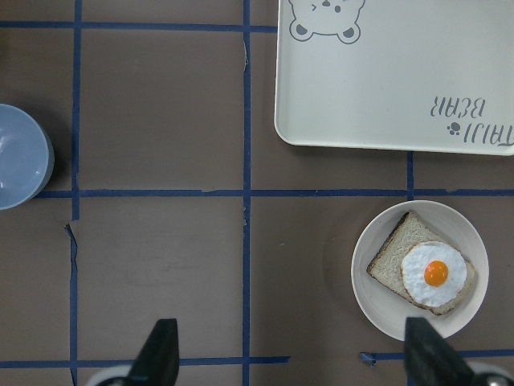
(1) How far in front of the end effector tip, along its axis, is the plate near (386,310)? Round it.
Solution: 0.36m
(2) Along the approach direction, how far must the gripper still advance to reach the bread near (411,232)? Round it.
Solution: 0.36m
(3) Looking at the gripper, is the plate near (386,310) off to its left or its right?
Solution: right
(4) Give the lateral move that would center the gripper on the bread near (411,232). Round it.
Solution: right by 0.20m
